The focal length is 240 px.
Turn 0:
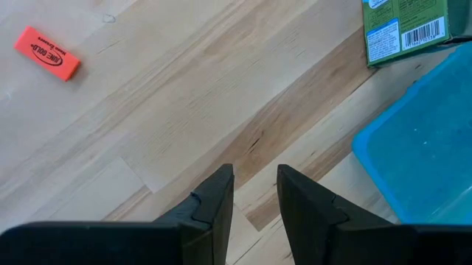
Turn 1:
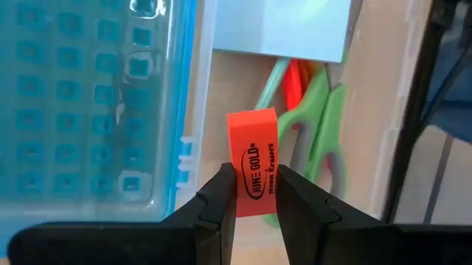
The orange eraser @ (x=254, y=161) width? 1.8 centimetres
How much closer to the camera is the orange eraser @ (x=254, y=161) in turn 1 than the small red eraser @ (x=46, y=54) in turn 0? 9.6 centimetres
